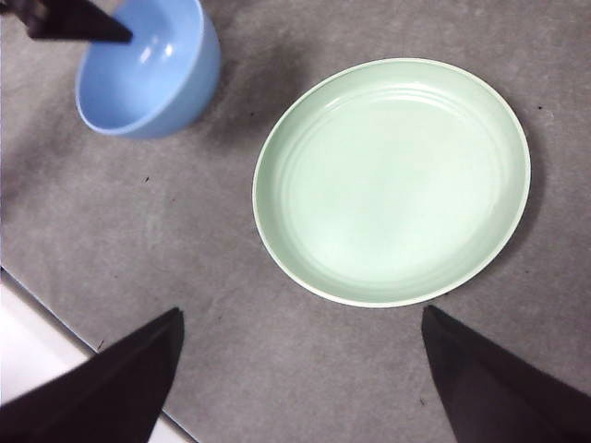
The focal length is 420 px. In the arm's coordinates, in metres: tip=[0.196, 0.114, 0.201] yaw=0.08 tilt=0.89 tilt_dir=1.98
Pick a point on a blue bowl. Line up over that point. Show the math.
Blue bowl: pixel (144, 88)
Where the gripper would land: (401, 378)
Gap right in the picture: about -0.201 m
Gap up in the picture: about 0.253 m
Picture right, in the arm's axes = (cos(yaw), sin(yaw)) = (cos(0.08), sin(0.08)) = (0.997, 0.080)
Picture up, in the arm's axes = (-sin(yaw), cos(yaw)) = (-0.080, 0.997)
Move = gap right * picture right + gap up * picture up = -0.201 * (0.997, 0.080) + 0.253 * (-0.080, 0.997) = (-0.221, 0.236) m
Goal = tip + move = (0.196, 0.114) + (-0.221, 0.236) = (-0.025, 0.350) m
Distance to move = sqrt((-0.221)^2 + 0.236^2) = 0.323 m
Lined up to begin with (within 0.02 m)? 0.323 >= 0.02, so no
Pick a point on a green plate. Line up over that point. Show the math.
Green plate: pixel (391, 186)
Where the gripper would land: (401, 378)
Gap right in the picture: about 0.007 m, after correcting for the viewing angle (in raw pixels, the point is left of the landing spot)
Gap up in the picture: about 0.137 m
Picture right, in the arm's axes = (cos(yaw), sin(yaw)) = (cos(0.08), sin(0.08)) = (0.997, 0.080)
Picture up, in the arm's axes = (-sin(yaw), cos(yaw)) = (-0.080, 0.997)
Move = gap right * picture right + gap up * picture up = 0.007 * (0.997, 0.080) + 0.137 * (-0.080, 0.997) = (-0.004, 0.137) m
Goal = tip + move = (0.196, 0.114) + (-0.004, 0.137) = (0.192, 0.251) m
Distance to move = sqrt((-0.004)^2 + 0.137^2) = 0.137 m
Lined up to begin with (within 0.02 m)? 0.137 >= 0.02, so no
